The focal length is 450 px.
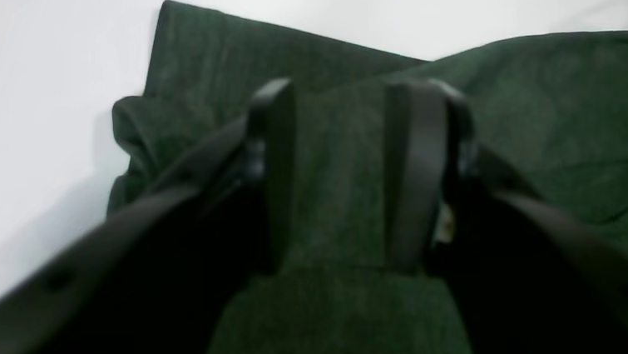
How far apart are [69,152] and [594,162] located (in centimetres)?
27.8

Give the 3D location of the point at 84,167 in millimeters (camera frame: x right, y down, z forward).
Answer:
(-80, -4, 167)

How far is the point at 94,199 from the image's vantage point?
0.169 meters

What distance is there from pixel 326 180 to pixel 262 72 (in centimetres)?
5.3

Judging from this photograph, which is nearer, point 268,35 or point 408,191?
point 408,191

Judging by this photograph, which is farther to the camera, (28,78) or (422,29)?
(422,29)

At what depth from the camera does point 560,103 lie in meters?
0.251

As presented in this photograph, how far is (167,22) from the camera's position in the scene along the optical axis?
6.64 inches

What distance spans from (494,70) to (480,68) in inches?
0.43

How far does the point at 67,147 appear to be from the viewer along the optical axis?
165mm

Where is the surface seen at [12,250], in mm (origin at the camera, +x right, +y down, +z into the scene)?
(-100, 24, 163)

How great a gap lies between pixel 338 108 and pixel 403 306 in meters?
0.097

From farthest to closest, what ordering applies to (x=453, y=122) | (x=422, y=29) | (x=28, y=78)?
(x=422, y=29), (x=28, y=78), (x=453, y=122)

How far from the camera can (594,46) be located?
25.9 cm

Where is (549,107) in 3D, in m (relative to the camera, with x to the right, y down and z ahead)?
(0.136, -0.040, 0.248)

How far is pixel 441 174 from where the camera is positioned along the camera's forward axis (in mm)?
87

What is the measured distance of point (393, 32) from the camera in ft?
0.682

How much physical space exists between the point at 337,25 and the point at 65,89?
10.9 centimetres

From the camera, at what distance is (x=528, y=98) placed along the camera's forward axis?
0.241 m

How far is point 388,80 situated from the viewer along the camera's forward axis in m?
0.204

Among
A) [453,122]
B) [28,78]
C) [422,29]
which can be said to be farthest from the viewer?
[422,29]

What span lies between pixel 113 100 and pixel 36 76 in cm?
2.4

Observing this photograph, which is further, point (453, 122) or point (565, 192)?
point (565, 192)
